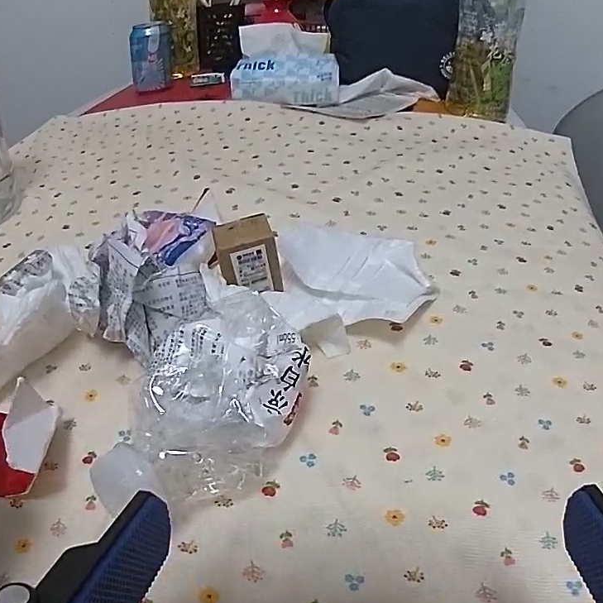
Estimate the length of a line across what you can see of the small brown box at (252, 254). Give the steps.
True span: about 3.2 cm
Opposite edges: (218, 260), (276, 251)
Apparent span = sqrt((276 - 218)^2 + (260 - 251)^2) = 59 px
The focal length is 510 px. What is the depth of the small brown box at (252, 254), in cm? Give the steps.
Depth = focal length * true span / apparent span = 510 * 3.2 / 59 = 27.7 cm
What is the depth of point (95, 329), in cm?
23.2
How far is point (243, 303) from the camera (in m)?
0.239
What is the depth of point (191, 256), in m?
0.288
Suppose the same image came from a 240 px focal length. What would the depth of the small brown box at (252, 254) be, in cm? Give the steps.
Depth = focal length * true span / apparent span = 240 * 3.2 / 59 = 13.0 cm
